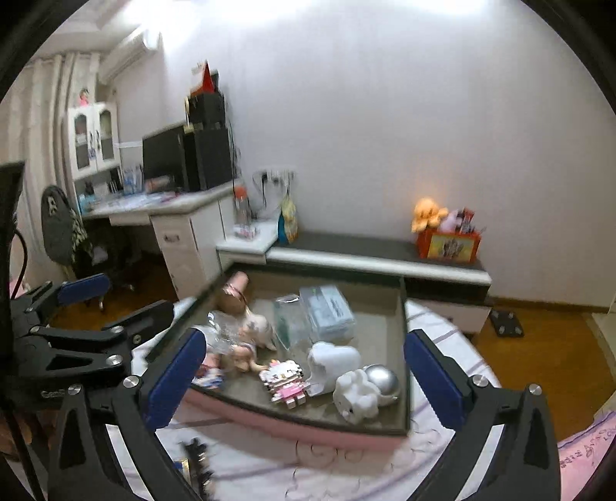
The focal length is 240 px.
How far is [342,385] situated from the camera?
0.628 ft

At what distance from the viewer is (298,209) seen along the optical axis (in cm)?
141.0

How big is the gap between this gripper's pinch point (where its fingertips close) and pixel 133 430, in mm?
102

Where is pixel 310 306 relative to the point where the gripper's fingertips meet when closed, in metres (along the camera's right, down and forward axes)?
(0.009, 0.021, 0.191)

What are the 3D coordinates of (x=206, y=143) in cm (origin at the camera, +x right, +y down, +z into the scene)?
(-51.7, -64.4, 107.7)

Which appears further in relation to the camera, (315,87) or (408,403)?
(315,87)

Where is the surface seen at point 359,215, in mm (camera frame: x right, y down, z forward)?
(323, -279, 1320)

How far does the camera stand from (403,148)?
1.067 metres

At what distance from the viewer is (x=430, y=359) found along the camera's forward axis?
0.081 meters

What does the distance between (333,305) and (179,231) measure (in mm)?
1006

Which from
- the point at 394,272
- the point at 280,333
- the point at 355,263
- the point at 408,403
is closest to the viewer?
the point at 408,403

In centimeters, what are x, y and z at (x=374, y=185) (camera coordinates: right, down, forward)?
(38.8, -42.8, 121.2)

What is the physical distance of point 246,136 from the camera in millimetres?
1268

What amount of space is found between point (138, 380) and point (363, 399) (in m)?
0.173

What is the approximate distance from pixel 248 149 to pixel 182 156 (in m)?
0.412

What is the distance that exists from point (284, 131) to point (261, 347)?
4.114 feet

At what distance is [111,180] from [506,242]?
334.6cm

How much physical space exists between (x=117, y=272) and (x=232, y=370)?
70.95 inches

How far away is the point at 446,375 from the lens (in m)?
0.069

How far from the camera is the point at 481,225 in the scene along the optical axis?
110.1 cm

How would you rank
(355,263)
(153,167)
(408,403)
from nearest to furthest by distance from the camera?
1. (408,403)
2. (355,263)
3. (153,167)

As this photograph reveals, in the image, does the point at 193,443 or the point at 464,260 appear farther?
the point at 464,260

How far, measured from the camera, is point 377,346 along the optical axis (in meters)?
0.283

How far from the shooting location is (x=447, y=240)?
1.020m

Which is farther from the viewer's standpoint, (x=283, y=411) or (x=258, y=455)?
(x=283, y=411)

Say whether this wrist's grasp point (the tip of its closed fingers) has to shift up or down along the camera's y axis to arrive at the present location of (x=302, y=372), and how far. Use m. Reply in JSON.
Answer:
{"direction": "down", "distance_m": 0.077}

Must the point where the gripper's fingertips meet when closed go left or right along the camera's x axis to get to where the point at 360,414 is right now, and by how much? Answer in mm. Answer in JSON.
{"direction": "right", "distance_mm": 48}
